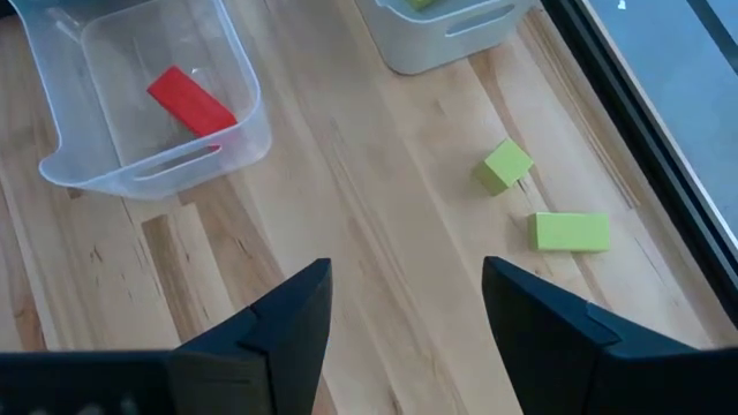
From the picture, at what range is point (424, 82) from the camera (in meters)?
0.335

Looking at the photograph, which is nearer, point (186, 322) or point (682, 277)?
point (186, 322)

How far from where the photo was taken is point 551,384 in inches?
2.81

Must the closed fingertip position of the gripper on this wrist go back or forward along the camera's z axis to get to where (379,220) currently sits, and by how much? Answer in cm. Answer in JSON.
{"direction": "forward", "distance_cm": 19.7}

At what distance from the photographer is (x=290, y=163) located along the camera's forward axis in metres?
0.311

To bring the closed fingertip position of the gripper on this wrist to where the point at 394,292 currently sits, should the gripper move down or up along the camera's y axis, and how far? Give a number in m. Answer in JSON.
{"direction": "down", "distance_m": 0.047}

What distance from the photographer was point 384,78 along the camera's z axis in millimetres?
333

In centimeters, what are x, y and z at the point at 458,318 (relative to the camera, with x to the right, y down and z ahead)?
(6.5, 8.7, 29.5)

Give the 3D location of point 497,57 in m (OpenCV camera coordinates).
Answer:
(0.113, -0.141, 0.345)

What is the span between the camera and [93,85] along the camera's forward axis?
12.27 inches

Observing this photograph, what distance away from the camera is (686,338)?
303 mm

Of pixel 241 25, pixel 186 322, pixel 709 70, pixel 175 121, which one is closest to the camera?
pixel 186 322

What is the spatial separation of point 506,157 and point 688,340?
21.4 centimetres

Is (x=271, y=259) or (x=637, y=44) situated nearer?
(x=271, y=259)

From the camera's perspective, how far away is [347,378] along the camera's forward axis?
0.918ft

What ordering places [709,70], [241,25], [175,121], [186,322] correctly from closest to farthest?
[186,322], [175,121], [241,25], [709,70]

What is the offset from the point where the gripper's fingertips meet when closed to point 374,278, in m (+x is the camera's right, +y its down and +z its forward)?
(-0.012, 0.037, 0.187)

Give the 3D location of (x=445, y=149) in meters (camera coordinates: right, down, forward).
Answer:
(0.060, -0.052, 0.323)

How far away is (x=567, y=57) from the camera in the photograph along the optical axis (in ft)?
1.150

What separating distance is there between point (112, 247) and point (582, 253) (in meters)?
0.380

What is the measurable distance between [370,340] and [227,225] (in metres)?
0.145

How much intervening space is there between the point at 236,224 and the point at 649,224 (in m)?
0.350

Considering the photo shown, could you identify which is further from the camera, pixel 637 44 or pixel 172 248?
pixel 637 44

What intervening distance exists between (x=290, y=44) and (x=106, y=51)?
157 mm

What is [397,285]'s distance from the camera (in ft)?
0.973

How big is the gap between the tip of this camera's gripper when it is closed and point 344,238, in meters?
0.196

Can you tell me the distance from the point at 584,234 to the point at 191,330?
0.314 meters
